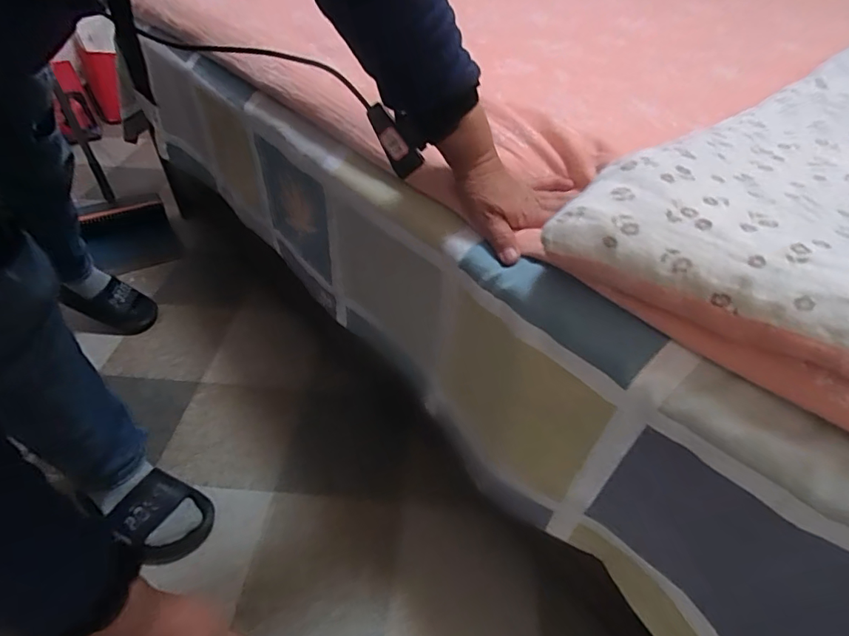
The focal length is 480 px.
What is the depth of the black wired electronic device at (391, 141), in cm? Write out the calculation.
Opposite edges: (375, 103), (410, 175)
Real size ≈ 7.6 cm
Size in the image = √((410 − 375)² + (175 − 103)²) = 80 px
Distance = focal length × real size / size in the image = 480 × 7.6 / 80 = 45.6 cm
